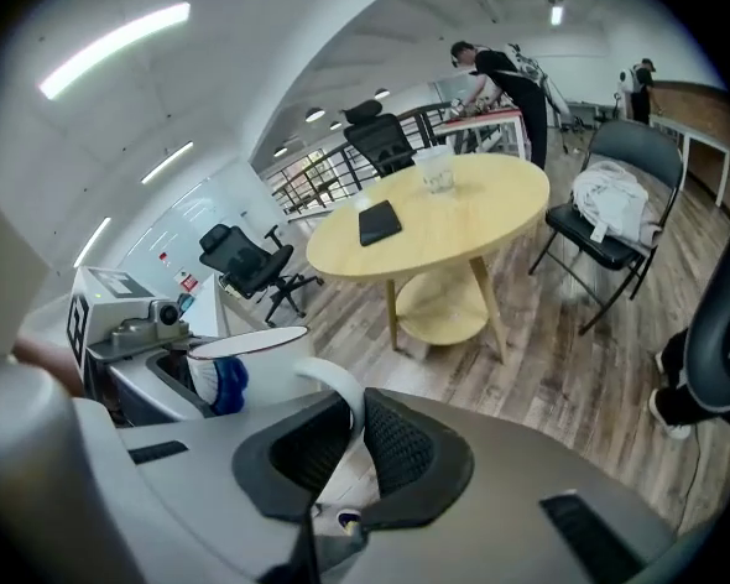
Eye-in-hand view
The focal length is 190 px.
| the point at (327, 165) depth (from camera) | 3.63 m |
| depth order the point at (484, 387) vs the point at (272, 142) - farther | The point at (272, 142) |
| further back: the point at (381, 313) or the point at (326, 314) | The point at (326, 314) |
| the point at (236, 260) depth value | 1.63 m |
